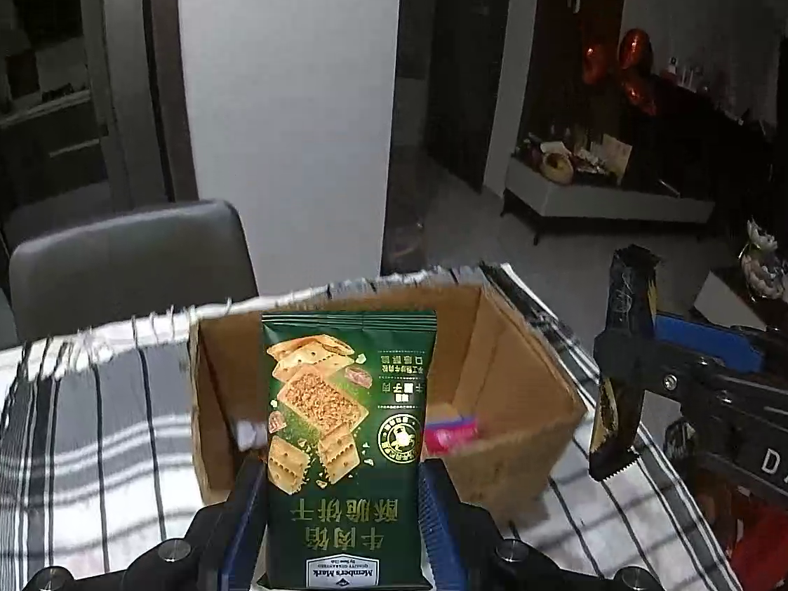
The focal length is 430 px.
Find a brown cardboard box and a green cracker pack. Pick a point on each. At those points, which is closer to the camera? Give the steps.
Brown cardboard box: at (493, 369), depth ≈ 34.6 cm
Green cracker pack: at (345, 373), depth ≈ 12.0 cm
Compare the depths: 12.0 < 34.6
Closer: green cracker pack
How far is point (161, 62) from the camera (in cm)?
84.8
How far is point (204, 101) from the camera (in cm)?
96.7
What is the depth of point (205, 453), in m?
0.221
